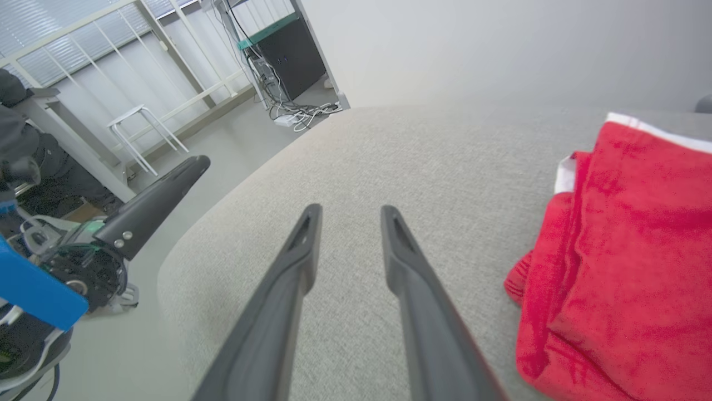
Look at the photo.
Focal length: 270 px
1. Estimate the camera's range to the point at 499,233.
Approximately 217 mm.
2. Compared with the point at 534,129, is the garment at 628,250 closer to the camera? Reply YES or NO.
YES.
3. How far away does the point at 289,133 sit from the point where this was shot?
Approximately 1832 mm.
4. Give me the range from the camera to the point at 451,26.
I'd say 626 mm.
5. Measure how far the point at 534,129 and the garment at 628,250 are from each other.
219 mm
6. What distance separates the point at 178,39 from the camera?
About 2506 mm.
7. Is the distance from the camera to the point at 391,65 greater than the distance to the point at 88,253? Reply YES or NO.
YES.
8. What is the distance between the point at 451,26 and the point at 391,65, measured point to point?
Somewhere around 237 mm.
